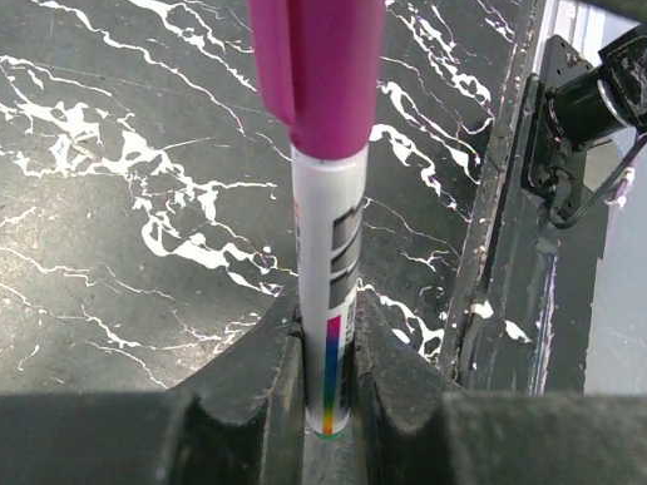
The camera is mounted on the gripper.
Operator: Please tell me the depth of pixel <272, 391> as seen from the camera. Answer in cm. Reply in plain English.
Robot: From where the picture was taken, pixel <272, 391> is about 8 cm away.
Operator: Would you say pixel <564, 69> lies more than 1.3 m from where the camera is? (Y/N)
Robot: N
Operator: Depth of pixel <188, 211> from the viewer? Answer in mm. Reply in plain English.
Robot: In this image, the depth of pixel <188, 211> is roughly 317 mm.
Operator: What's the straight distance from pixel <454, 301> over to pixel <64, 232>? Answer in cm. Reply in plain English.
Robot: Straight-line distance, pixel <454, 301> to pixel <64, 232>: 27 cm.
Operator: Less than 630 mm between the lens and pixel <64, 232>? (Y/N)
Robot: Y
